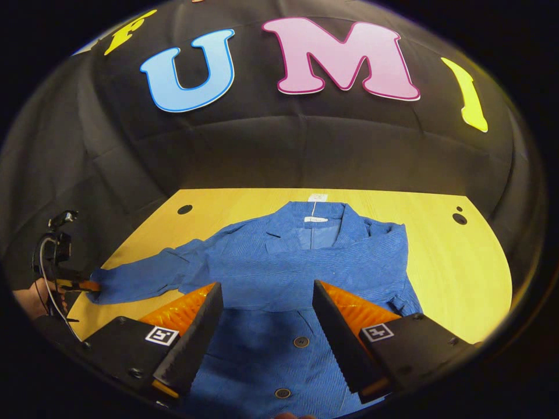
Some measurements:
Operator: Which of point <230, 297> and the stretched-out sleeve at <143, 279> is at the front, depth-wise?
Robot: point <230, 297>
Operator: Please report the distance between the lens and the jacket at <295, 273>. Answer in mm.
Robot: The jacket at <295, 273> sits about 297 millimetres away.
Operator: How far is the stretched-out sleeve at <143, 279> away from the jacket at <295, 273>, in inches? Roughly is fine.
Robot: Just about 13 inches.
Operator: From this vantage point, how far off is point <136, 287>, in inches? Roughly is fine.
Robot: About 12 inches.
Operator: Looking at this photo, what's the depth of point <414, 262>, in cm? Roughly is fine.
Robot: Point <414, 262> sits about 29 centimetres away.
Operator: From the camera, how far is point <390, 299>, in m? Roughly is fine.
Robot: 0.22 metres.
